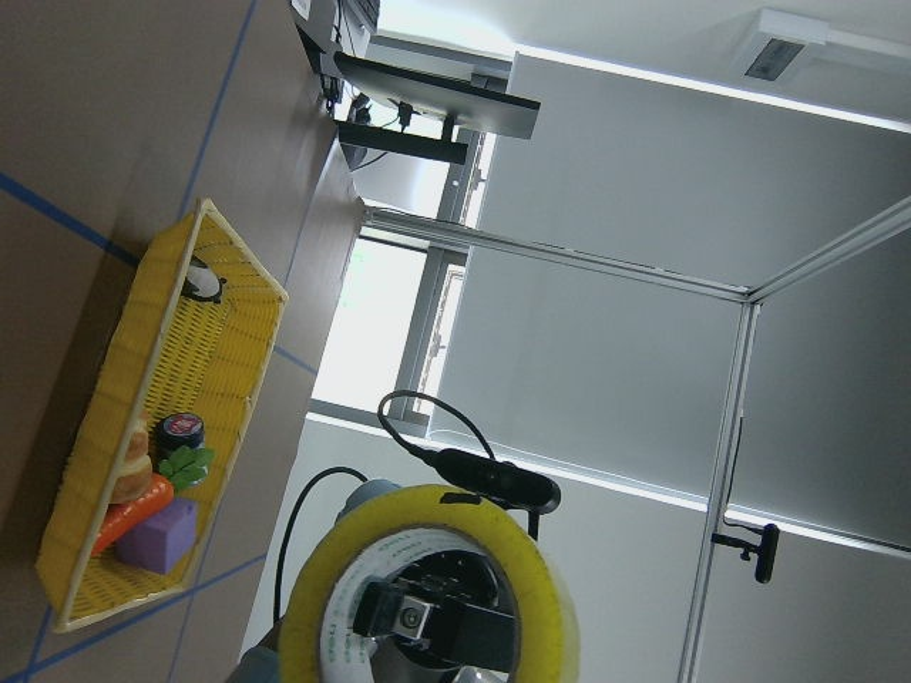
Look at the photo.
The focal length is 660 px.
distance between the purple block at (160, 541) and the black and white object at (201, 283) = 27.9 centimeters.
